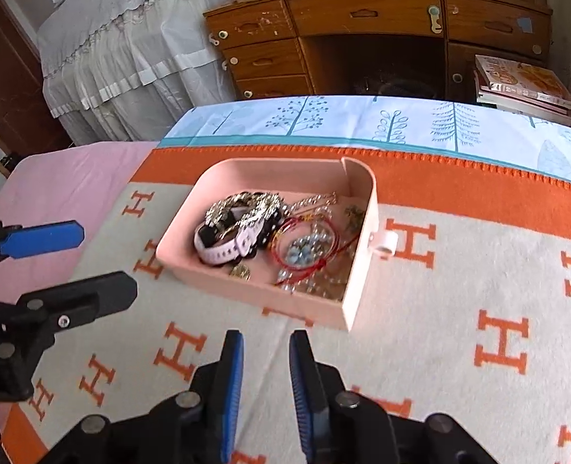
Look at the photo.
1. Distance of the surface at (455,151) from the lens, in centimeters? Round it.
30 centimeters
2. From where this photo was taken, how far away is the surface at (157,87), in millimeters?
1217 millimeters
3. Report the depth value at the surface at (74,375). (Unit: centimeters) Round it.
26 centimeters
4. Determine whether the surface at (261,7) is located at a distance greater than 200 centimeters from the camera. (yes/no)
No
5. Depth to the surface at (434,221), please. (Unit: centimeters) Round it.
26 centimeters
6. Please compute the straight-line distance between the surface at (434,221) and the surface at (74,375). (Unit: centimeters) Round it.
40 centimeters
